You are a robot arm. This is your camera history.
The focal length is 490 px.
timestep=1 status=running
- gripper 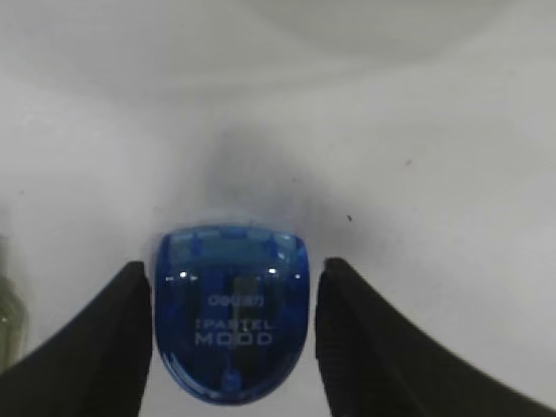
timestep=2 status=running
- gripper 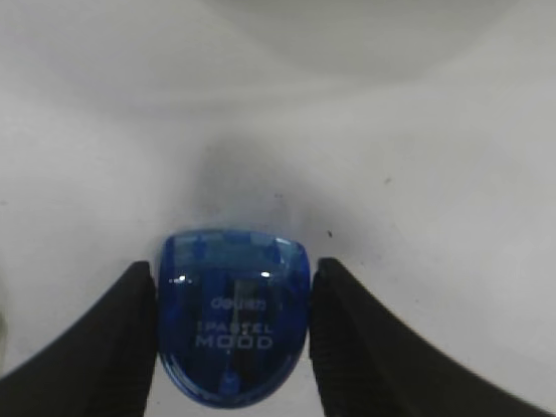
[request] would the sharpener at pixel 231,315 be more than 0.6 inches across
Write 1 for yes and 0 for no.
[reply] 1
